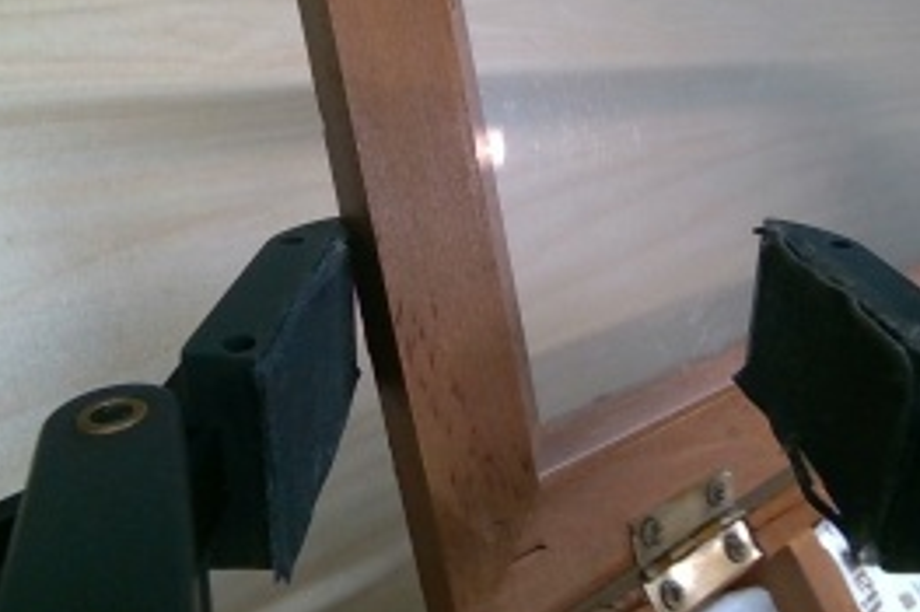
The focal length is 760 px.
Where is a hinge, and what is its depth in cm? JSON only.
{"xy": [697, 550], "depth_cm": 11.9}
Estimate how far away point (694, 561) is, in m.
0.118
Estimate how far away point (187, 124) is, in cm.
16.9
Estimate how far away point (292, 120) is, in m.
0.184
